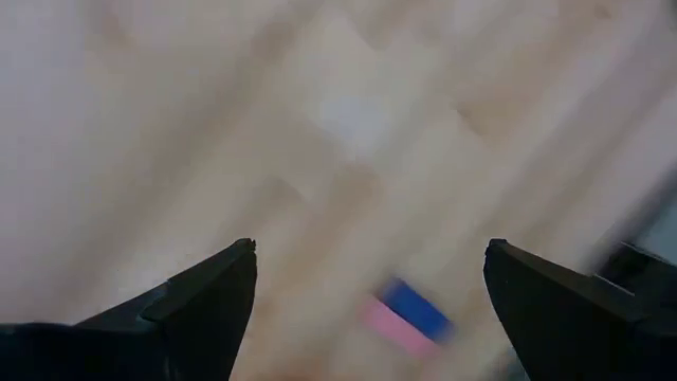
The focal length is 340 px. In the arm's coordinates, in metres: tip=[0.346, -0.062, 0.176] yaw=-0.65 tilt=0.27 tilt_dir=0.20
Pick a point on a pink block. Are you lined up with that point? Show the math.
Pink block: pixel (384, 321)
Where the gripper would land: (315, 185)
Error right in the image ≈ 0.062 m
Error up in the image ≈ -0.128 m
Image right, in the arm's axes = (cos(yaw), sin(yaw)) = (cos(-0.65), sin(-0.65)) = (0.796, -0.605)
Image up, in the arm's axes = (-sin(yaw), cos(yaw)) = (0.605, 0.796)
Move = error right · image right + error up · image up = 0.062 · (0.796, -0.605) + (-0.128) · (0.605, 0.796) = (-0.028, -0.139) m
Goal = tip + move = (0.346, -0.062) + (-0.028, -0.139) = (0.318, -0.201) m
Length of the move = √((-0.028)² + (-0.139)²) = 0.142 m
Lined up (within 0.02 m)? 0.142 ≥ 0.02, so no
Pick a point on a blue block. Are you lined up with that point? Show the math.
Blue block: pixel (400, 297)
Where the gripper would land: (315, 185)
Error right in the image ≈ 0.077 m
Error up in the image ≈ -0.107 m
Image right, in the arm's axes = (cos(yaw), sin(yaw)) = (cos(-0.65), sin(-0.65)) = (0.796, -0.605)
Image up, in the arm's axes = (-sin(yaw), cos(yaw)) = (0.605, 0.796)
Move = error right · image right + error up · image up = 0.077 · (0.796, -0.605) + (-0.107) · (0.605, 0.796) = (-0.003, -0.132) m
Goal = tip + move = (0.346, -0.062) + (-0.003, -0.132) = (0.343, -0.194) m
Length of the move = √((-0.003)² + (-0.132)²) = 0.132 m
Lined up (within 0.02 m)? 0.132 ≥ 0.02, so no
